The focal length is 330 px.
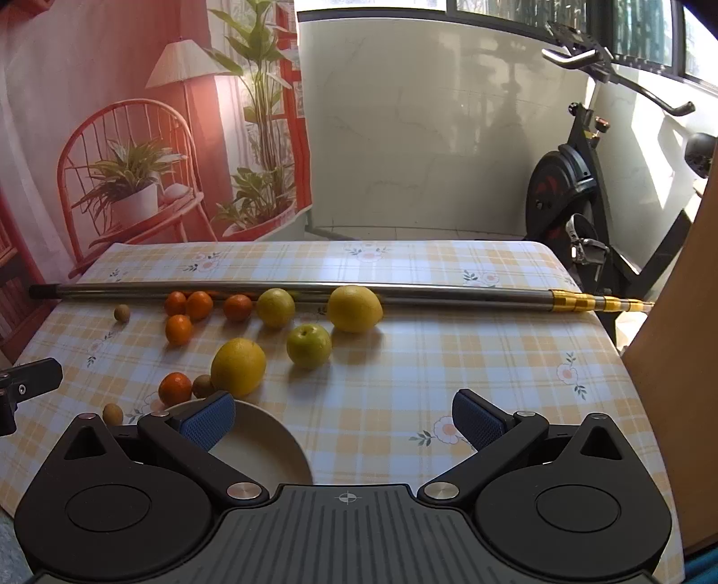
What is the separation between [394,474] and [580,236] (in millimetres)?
734

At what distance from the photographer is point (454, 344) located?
0.371 m

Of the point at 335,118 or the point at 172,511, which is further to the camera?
the point at 335,118

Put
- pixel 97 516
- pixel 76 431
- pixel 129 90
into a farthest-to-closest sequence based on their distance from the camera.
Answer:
pixel 129 90
pixel 76 431
pixel 97 516

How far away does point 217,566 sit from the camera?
0.122ft

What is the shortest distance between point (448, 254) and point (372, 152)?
0.978 m

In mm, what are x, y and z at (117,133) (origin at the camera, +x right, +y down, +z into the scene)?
(-546, -438, 587)

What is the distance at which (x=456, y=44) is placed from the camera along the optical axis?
3.104ft

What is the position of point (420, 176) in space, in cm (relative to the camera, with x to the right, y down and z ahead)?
(33.7, -59.9, 135.2)

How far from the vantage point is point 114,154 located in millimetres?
609

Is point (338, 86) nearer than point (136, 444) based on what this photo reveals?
No

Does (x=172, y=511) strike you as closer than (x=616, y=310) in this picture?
Yes

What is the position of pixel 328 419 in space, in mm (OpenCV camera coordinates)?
(-14, 101, 312)

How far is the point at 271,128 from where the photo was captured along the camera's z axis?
996 mm

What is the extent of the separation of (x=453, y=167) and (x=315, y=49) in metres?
0.769

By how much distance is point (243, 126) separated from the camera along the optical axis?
2.949 ft

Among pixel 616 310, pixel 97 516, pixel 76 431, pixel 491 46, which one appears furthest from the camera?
pixel 491 46

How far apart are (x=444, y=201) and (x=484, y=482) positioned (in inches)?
60.17

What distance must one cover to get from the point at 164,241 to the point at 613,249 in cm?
127.5

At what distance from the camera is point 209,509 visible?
50 mm

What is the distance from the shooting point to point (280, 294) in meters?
0.391

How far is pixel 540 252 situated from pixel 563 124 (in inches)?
43.74

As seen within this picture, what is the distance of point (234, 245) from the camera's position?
573 millimetres
